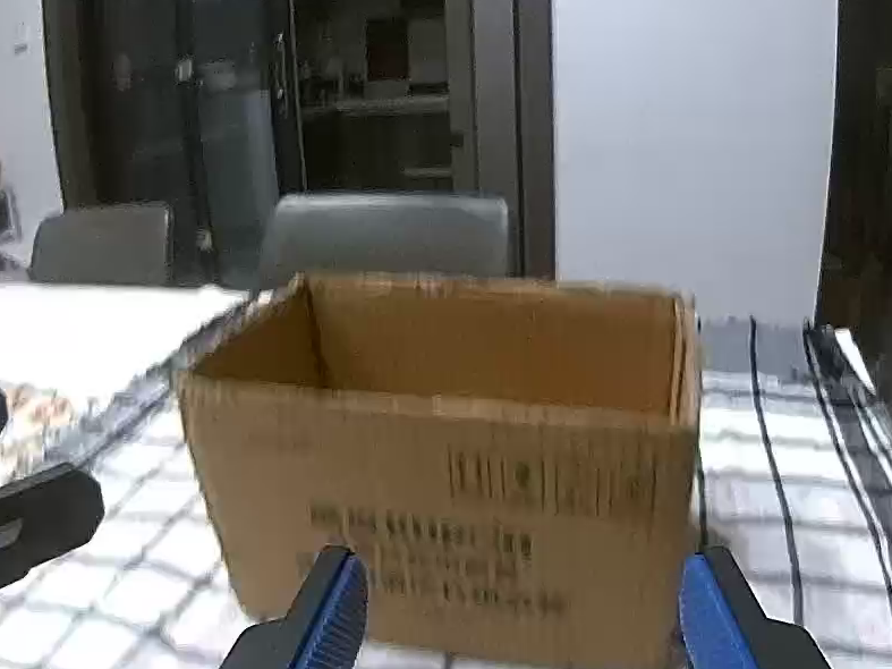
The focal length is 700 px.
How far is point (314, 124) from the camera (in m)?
3.482
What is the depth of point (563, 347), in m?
0.401
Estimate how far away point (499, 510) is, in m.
0.280
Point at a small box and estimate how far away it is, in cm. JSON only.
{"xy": [498, 442], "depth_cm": 26.5}
